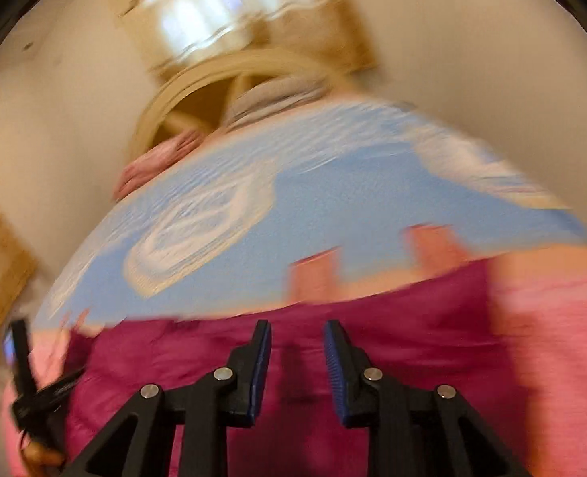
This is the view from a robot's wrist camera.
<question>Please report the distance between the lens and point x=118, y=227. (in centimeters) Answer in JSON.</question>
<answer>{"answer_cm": 64.9}</answer>
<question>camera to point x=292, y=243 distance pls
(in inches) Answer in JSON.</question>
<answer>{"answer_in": 10.1}</answer>
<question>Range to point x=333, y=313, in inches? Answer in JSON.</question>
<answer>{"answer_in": 5.9}</answer>
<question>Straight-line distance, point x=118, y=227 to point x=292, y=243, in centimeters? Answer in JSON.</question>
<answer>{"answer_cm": 69.2}</answer>
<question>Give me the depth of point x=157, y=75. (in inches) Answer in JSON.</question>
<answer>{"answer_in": 47.8}</answer>
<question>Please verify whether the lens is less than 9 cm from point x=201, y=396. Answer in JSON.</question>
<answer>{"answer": true}</answer>
